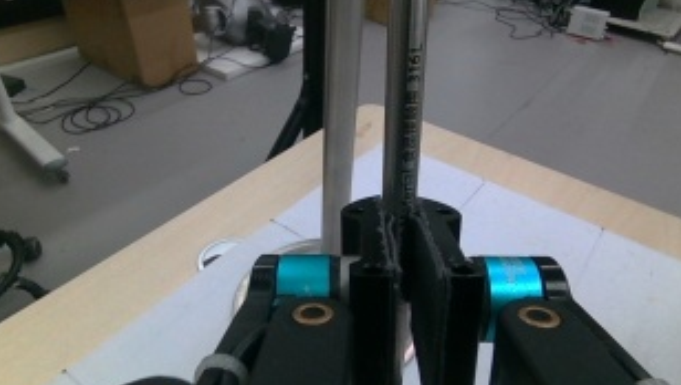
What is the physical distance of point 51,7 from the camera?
2.175m

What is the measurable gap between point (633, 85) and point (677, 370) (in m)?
2.551

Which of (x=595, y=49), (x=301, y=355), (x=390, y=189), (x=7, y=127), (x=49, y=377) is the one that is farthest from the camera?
(x=595, y=49)

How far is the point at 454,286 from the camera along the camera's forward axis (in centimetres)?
7.7

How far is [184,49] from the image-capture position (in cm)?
210.6

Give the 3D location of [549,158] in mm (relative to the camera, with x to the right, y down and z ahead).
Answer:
(800, -130, 1824)

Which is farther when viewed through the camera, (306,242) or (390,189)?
(306,242)

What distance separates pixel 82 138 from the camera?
67.75 inches

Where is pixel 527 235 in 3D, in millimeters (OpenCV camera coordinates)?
(177, 41, 448)

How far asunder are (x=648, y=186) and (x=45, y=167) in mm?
2032

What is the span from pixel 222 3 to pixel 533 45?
5.870 ft

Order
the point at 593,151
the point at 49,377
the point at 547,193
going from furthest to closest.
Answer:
1. the point at 593,151
2. the point at 547,193
3. the point at 49,377

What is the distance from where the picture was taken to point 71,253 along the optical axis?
4.183 ft

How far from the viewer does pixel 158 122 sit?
184.9 cm

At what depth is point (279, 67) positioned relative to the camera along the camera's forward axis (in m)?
2.326

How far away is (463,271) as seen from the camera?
0.080 meters

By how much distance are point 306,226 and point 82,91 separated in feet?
6.331

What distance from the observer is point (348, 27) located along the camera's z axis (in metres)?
0.232

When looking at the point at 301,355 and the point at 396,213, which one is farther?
the point at 396,213

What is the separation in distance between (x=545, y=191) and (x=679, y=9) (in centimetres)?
393.5

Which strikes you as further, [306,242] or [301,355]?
[306,242]

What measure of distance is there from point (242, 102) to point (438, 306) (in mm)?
2020

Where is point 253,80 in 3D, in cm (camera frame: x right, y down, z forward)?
(-39.2, -50.1, 219.0)
